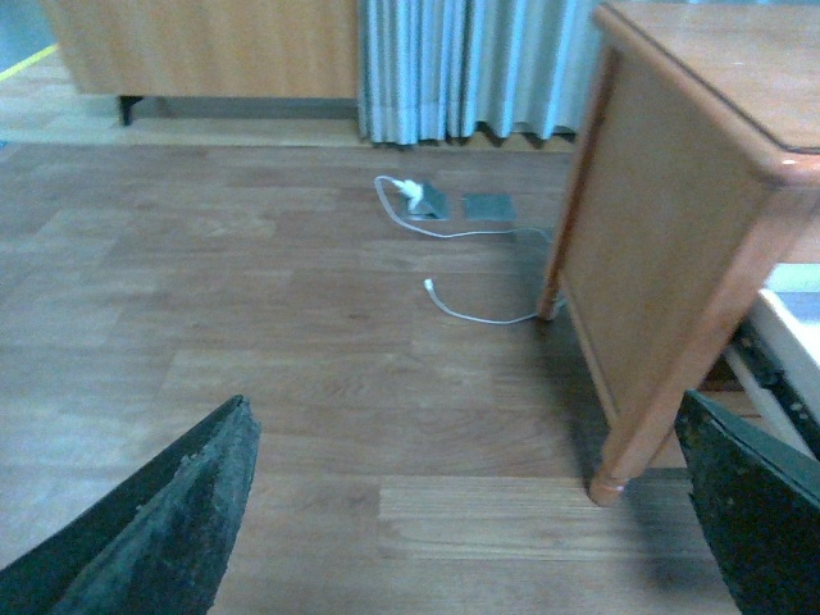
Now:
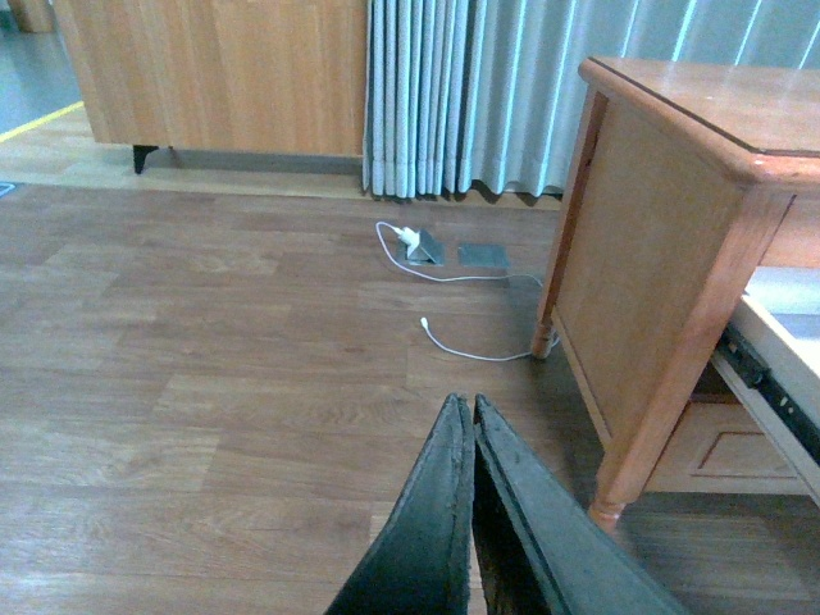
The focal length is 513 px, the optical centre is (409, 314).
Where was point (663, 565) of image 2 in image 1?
[665, 532]
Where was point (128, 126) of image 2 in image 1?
[111, 75]
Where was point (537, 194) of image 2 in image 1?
[544, 136]
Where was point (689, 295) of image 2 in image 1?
[704, 290]
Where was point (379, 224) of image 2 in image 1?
[380, 178]
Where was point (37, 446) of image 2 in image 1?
[51, 428]
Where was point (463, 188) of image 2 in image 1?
[466, 132]
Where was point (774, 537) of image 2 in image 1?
hidden
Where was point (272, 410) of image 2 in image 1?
[278, 383]
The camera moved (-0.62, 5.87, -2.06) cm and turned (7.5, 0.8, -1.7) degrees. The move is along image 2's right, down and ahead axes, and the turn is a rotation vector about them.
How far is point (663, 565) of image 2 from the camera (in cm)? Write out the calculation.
Same point in image 1: (665, 532)
Lens distortion: small
Without the rotation = (665, 532) rotated by (-7.5, -0.8, 1.7) degrees = (665, 623)
Disparity in y = 623 - 565 = 58 px
Pixels from centre = 623 - 314 = 309 px
Depth = (focal length * move down - pixels from centre * move ahead) / disparity = (513 * 5.87 - 309 * (-2.06)) / 58 = (3011.31 - (-636.54)) / 58 = 3647.85 / 58 = 62.9 cm
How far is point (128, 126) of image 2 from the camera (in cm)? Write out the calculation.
Same point in image 1: (111, 75)
Lens distortion: small
Without the rotation = (111, 75) rotated by (-7.5, -0.8, 1.7) degrees = (123, 143)
Disparity in y = 143 - 126 = 17 px
Pixels from centre = 143 - 314 = -171 px
Depth = (focal length * move down - pixels from centre * move ahead) / disparity = (513 * 5.87 - (-171) * (-2.06)) / 17 = (3011.31 - 352.26) / 17 = 2659.05 / 17 = 156.4 cm
